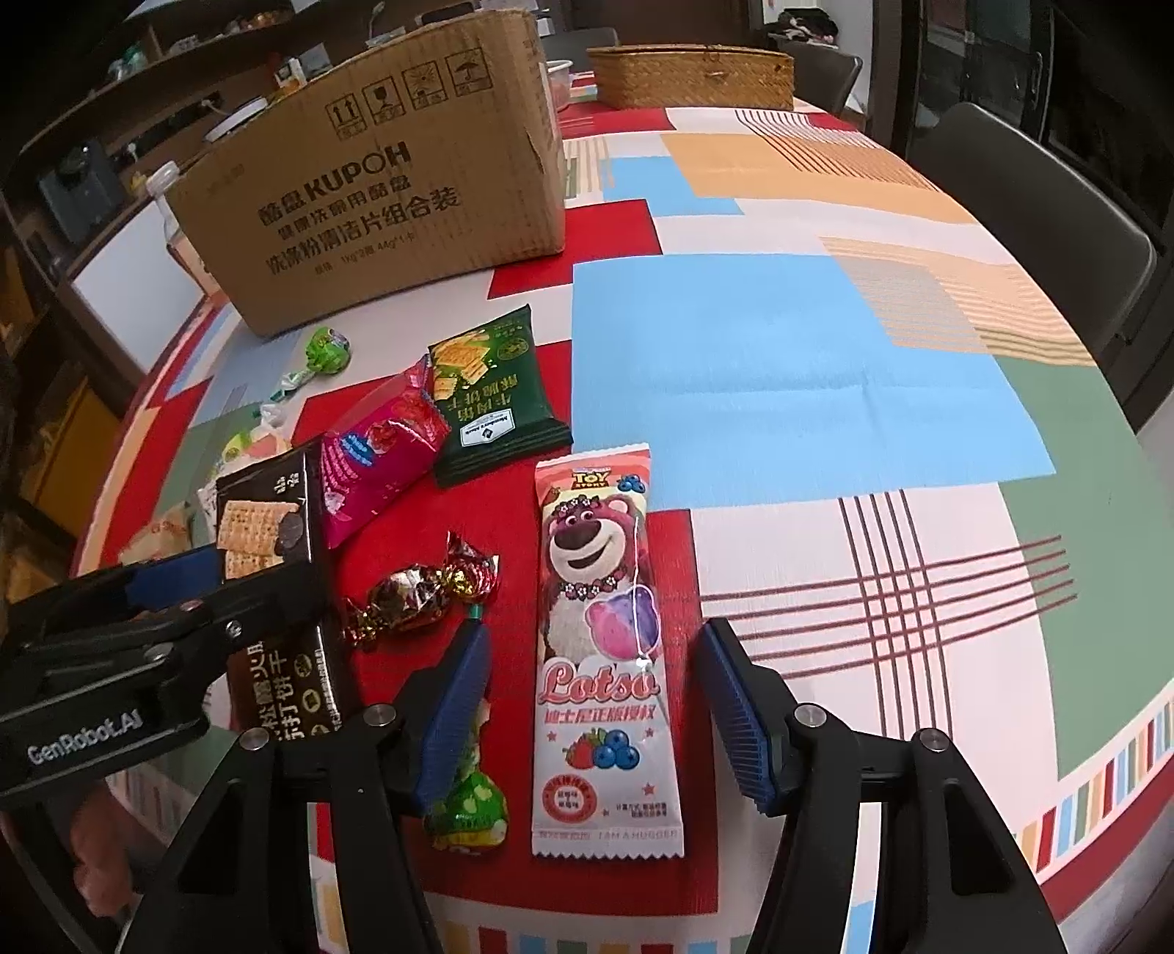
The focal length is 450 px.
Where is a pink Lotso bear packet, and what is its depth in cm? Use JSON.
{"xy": [605, 770], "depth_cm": 10.1}
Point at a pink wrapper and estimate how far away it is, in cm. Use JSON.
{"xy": [385, 442], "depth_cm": 14.5}
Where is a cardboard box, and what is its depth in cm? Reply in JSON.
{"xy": [417, 164], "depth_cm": 16.6}
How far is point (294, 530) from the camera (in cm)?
13.4
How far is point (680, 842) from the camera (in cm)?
8.9
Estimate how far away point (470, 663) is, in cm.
9.7
